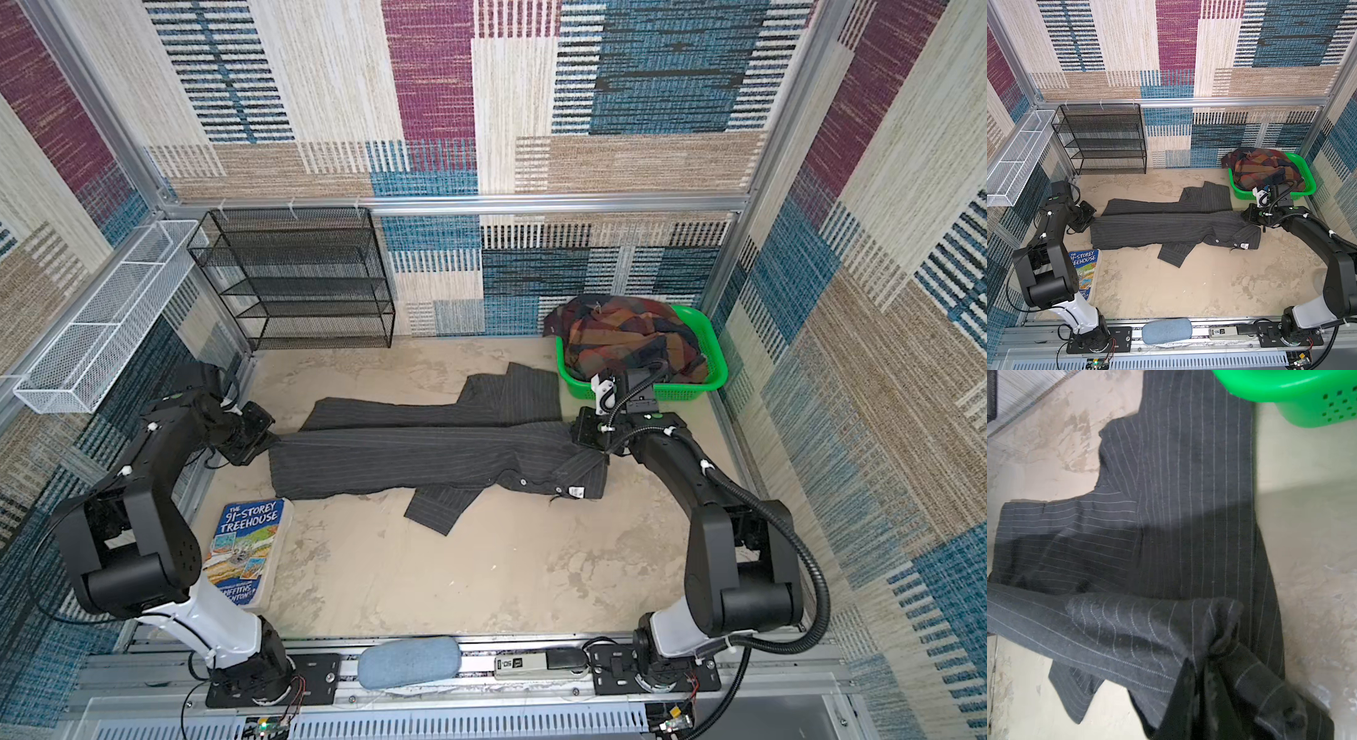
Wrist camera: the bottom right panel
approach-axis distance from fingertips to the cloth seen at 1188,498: 15.0 cm
